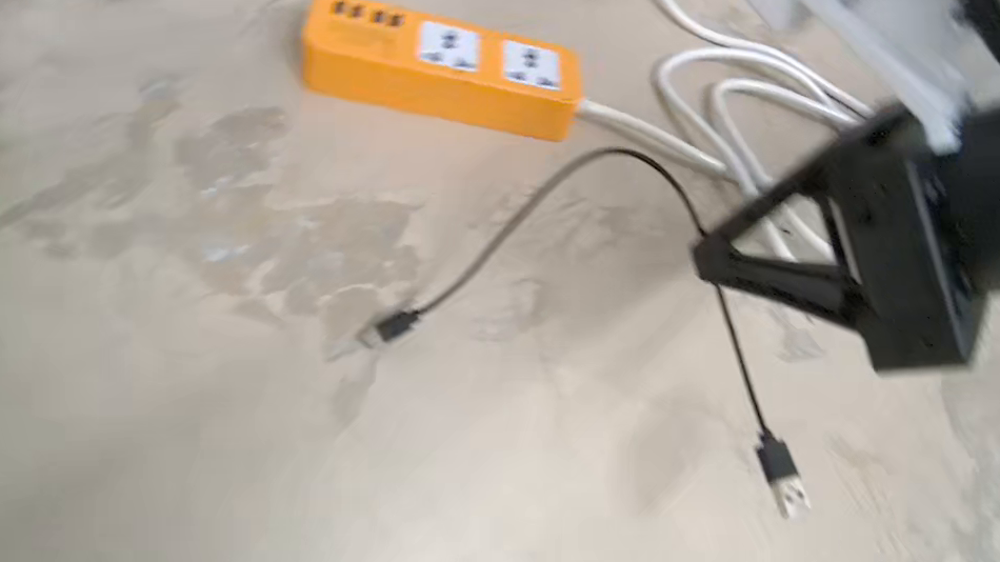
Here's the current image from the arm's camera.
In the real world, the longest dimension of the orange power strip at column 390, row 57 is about 15.3 centimeters.
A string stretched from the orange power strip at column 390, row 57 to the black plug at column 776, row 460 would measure 27.9 centimeters.
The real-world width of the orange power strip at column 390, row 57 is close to 5.5 centimeters.
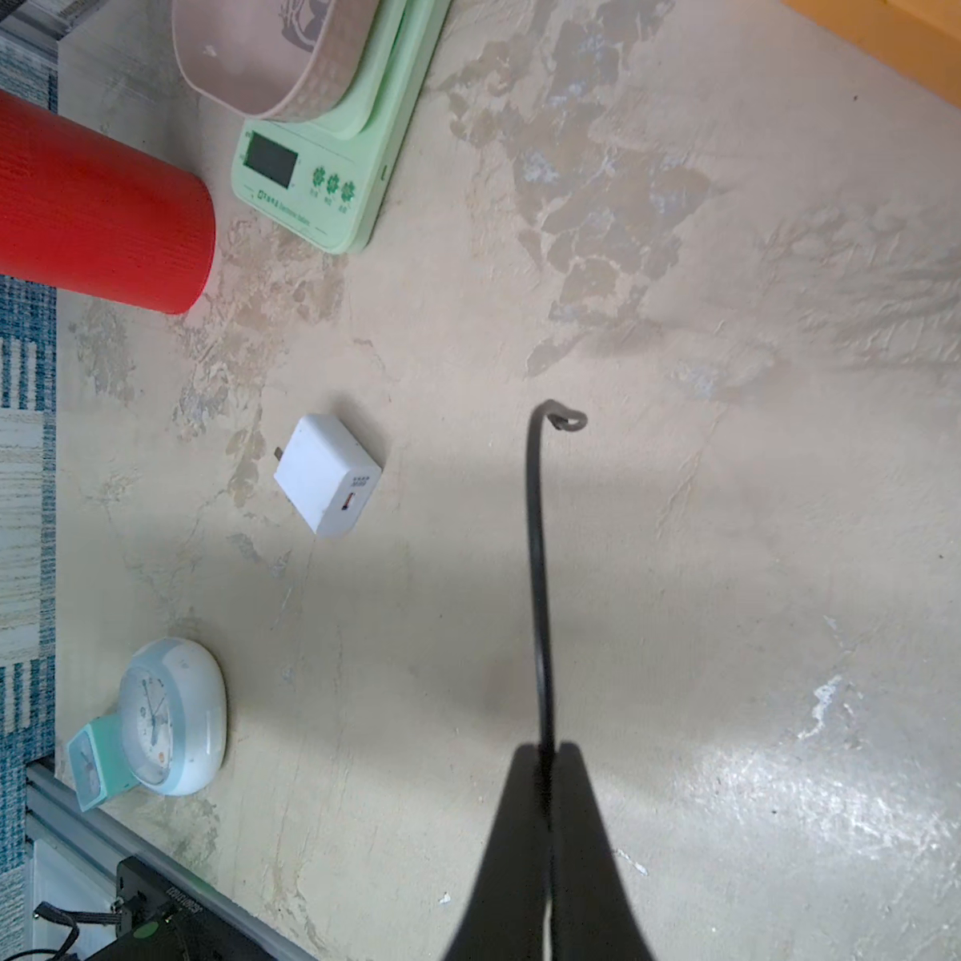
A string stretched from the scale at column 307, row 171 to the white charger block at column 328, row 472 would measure 17.6 centimeters.
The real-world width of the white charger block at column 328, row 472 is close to 5.5 centimeters.
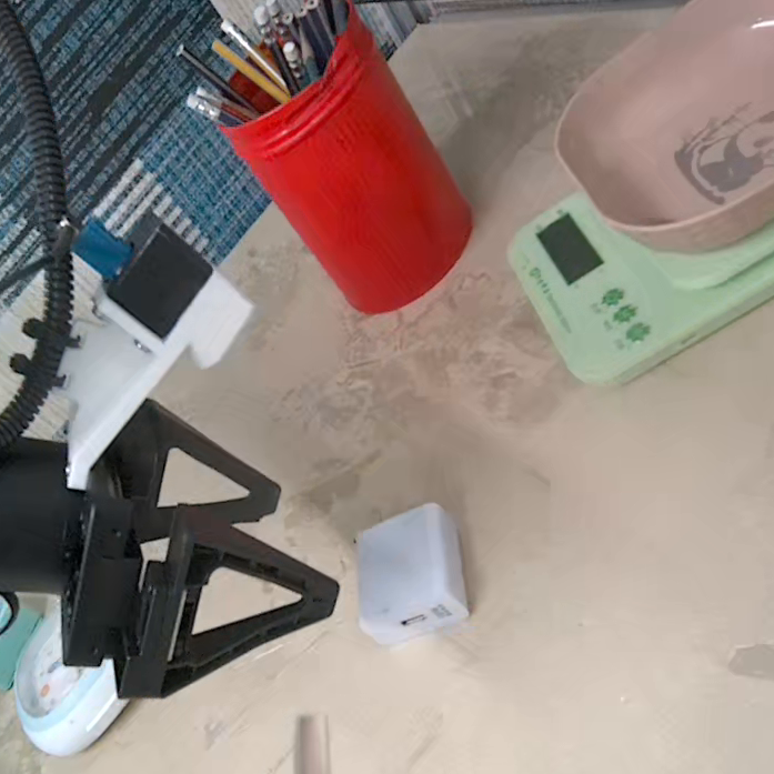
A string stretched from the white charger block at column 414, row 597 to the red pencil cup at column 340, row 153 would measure 24.9 centimeters.
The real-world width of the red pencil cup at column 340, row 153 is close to 9.8 centimeters.
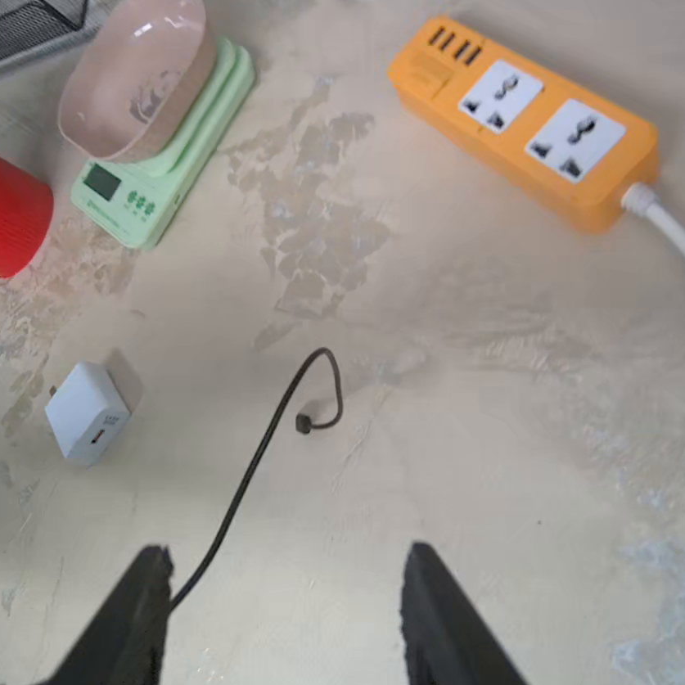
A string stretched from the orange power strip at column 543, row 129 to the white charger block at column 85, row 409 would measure 35.0 centimeters.
